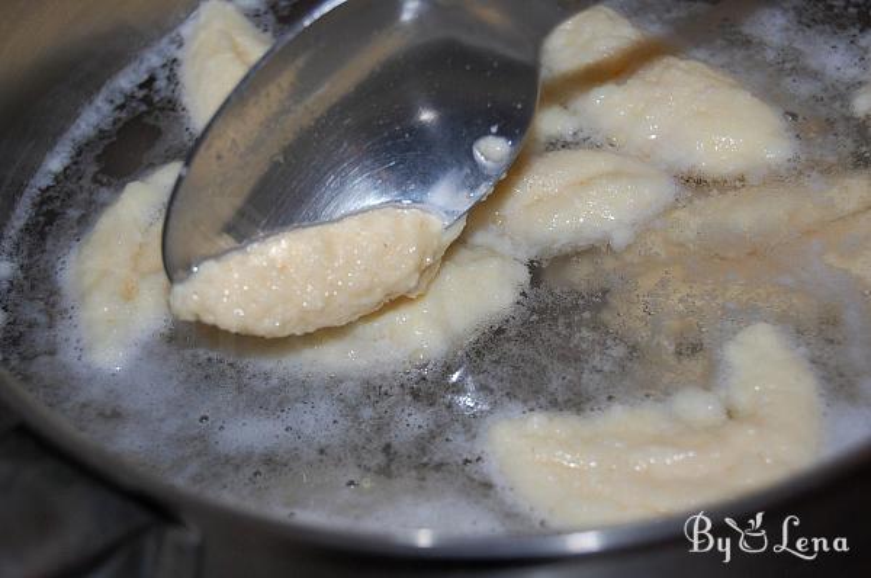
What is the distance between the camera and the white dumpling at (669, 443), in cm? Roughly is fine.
25
